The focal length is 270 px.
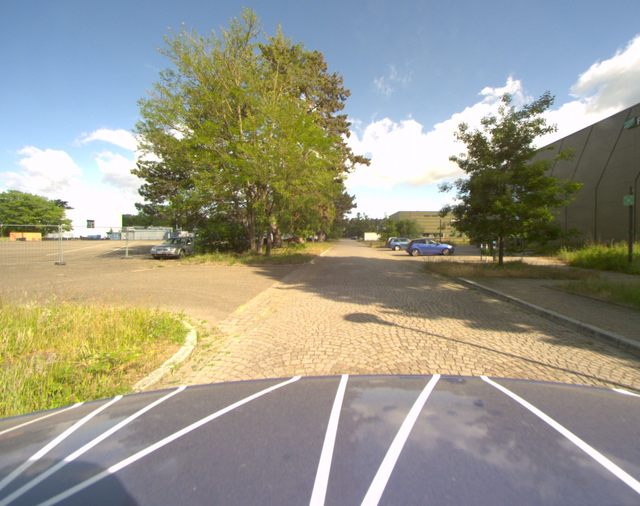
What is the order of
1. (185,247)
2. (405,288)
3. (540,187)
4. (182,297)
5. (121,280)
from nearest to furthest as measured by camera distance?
(182,297)
(405,288)
(540,187)
(121,280)
(185,247)

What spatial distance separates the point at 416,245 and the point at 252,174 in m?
14.6

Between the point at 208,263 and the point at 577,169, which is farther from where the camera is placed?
the point at 577,169

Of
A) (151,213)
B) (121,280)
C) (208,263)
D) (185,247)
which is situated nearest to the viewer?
(121,280)

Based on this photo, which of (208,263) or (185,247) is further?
(185,247)

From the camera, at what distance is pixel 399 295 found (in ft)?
24.8

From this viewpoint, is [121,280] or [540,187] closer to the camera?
[540,187]

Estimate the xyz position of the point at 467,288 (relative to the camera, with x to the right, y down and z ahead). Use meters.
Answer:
(4.85, 1.17, 8.48)

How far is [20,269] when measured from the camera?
556 inches

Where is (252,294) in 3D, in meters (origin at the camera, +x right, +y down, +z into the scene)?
(-1.92, 1.20, 8.20)

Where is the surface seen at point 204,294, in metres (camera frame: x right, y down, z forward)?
(-3.26, 1.16, 8.23)

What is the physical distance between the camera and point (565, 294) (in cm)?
672

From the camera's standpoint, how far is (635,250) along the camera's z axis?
38.7 ft

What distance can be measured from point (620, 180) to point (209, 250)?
2774 centimetres

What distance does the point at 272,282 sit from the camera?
400 inches

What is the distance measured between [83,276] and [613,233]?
101ft

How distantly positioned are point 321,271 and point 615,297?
1020cm

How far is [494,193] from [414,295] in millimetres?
6101

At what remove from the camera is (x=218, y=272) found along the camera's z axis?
12965mm

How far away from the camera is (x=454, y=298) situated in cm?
713

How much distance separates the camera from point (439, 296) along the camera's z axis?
7.50 metres

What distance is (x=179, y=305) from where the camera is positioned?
7.12 m

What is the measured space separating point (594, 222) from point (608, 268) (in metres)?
11.9
